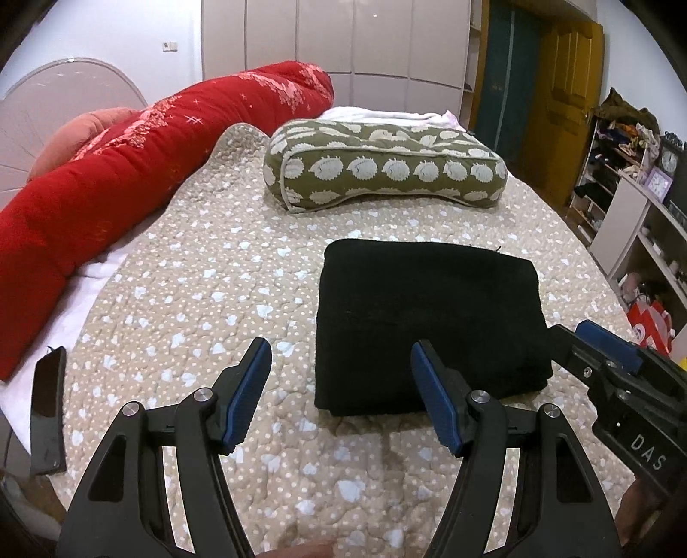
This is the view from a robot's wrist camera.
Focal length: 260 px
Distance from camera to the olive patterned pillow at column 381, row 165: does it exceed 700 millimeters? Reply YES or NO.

NO

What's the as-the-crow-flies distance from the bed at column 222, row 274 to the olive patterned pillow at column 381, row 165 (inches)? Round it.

10 inches

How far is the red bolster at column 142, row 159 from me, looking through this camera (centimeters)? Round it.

31 centimeters

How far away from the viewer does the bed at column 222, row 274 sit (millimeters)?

286 millimeters

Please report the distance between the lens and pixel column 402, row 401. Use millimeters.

150 millimeters

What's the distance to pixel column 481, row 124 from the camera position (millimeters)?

2299 millimeters

